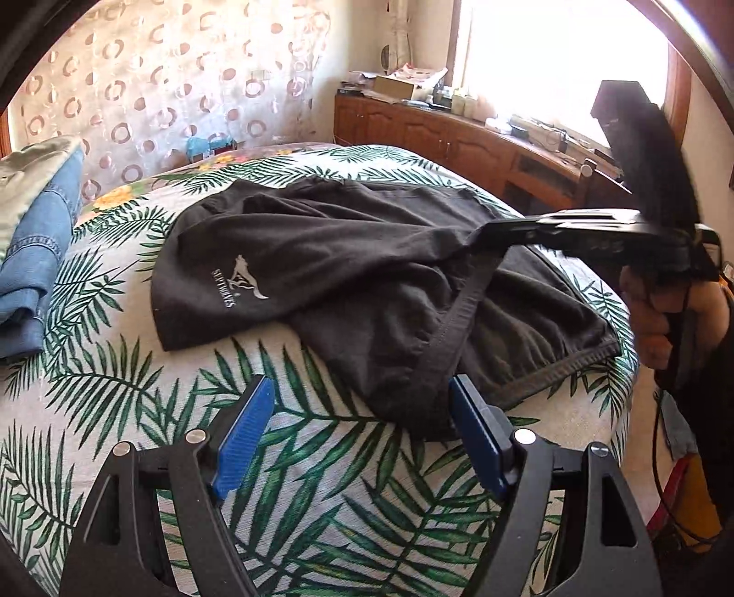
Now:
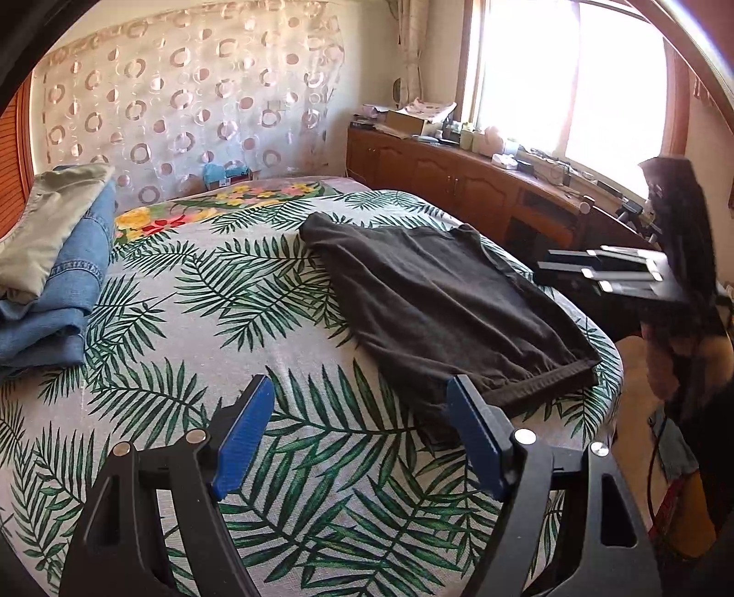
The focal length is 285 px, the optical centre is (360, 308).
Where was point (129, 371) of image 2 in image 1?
[84, 354]
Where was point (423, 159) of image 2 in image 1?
[413, 124]
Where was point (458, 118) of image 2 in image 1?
[449, 83]
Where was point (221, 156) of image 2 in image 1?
[204, 129]
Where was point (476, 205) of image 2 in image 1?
[469, 169]
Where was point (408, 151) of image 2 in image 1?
[398, 116]
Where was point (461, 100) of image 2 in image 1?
[452, 65]
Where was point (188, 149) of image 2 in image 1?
[170, 124]
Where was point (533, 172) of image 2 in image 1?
[528, 138]
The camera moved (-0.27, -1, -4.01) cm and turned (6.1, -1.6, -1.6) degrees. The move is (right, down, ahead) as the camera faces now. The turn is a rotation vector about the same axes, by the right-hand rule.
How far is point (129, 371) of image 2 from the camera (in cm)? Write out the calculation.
Same point in image 1: (84, 354)
Lens distortion: too large to triangulate
Depth by eye ≈ 15.7 cm
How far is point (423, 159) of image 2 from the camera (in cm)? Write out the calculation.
Same point in image 1: (413, 124)
Lens distortion: too large to triangulate
Depth by eye ≈ 142.3 cm
